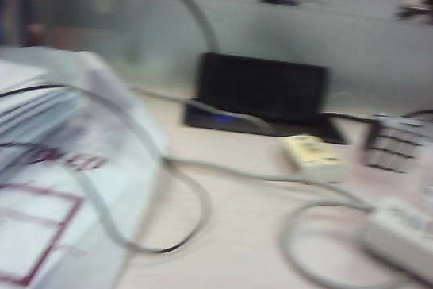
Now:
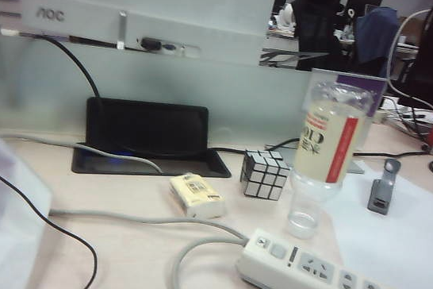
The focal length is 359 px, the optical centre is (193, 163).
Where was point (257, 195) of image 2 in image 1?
[381, 165]
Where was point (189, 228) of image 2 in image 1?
[302, 190]
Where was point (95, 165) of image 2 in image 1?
[204, 121]
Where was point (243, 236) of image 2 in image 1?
[367, 203]
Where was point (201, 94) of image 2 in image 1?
[323, 52]
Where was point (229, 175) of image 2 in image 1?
[347, 143]
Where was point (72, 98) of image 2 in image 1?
[186, 53]
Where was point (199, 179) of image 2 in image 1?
[314, 141]
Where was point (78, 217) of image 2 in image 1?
[187, 166]
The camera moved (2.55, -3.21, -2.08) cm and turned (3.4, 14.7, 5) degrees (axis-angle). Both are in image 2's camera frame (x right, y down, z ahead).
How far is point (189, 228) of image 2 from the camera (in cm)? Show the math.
In image 1: (302, 190)
Lens distortion: small
Corrected for the turn = (302, 190) rotated by (-3.4, -14.7, -5) degrees = (210, 205)
Parallax in y = 205 - 228 = -23 px
Pixels from centre = 205 - 163 = 42 px
Depth = (focal length × move down - pixels from centre × move ahead) / parallax = (359 × (-3.21) - 42 × (-2.08)) / (-23) = (-1152.39 - (-87.36)) / (-23) = -1065.03 / (-23) = 46.3 cm
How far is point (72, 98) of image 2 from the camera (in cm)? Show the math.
In image 1: (186, 53)
Lens distortion: small
Corrected for the turn = (186, 53) rotated by (-3.4, -14.7, -5) degrees = (83, 77)
Parallax in y = 77 - 98 = -21 px
Pixels from centre = 77 - 163 = -86 px
Depth = (focal length × move down - pixels from centre × move ahead) / parallax = (359 × (-3.21) - (-86) × (-2.08)) / (-21) = (-1152.39 - 178.88) / (-21) = -1331.27 / (-21) = 63.4 cm
